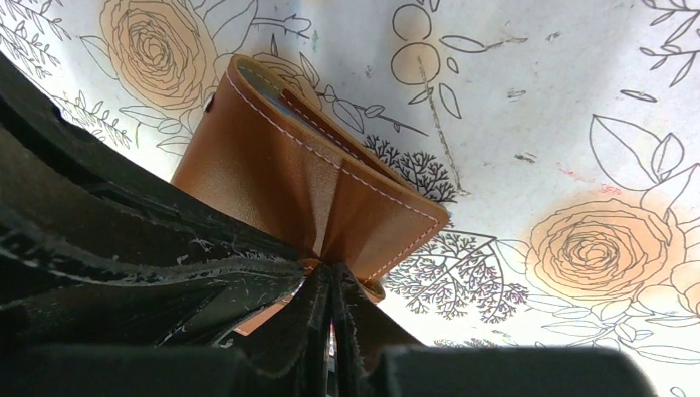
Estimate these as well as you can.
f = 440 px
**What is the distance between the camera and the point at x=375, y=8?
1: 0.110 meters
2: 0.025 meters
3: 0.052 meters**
1

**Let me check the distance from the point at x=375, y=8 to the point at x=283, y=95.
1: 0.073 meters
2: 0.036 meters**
2

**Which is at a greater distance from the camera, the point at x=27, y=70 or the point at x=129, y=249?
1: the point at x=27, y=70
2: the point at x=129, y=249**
1

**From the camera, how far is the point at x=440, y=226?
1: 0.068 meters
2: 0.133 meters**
2

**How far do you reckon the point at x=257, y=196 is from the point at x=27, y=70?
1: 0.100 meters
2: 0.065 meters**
1

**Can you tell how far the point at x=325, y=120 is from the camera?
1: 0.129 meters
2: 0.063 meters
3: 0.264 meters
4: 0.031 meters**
1

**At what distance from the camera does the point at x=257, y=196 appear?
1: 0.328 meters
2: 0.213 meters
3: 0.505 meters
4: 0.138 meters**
4

